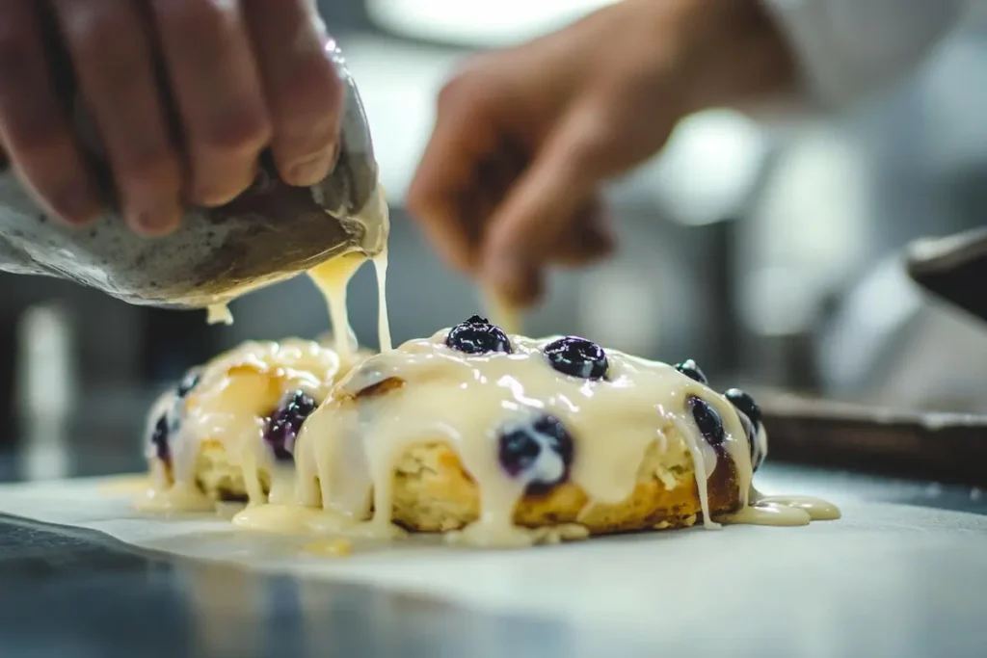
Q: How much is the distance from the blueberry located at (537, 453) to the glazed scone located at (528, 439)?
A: Approximately 0.3 cm.
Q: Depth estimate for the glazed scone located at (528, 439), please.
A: Approximately 30.4 cm.
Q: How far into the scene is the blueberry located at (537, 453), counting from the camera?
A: Approximately 30.4 cm.
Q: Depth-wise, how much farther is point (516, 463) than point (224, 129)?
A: Approximately 5.4 cm.
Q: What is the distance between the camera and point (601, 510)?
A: Approximately 31.0 cm.
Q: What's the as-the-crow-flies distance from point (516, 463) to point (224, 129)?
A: Approximately 8.9 cm.
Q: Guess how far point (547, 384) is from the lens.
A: Approximately 31.4 cm.
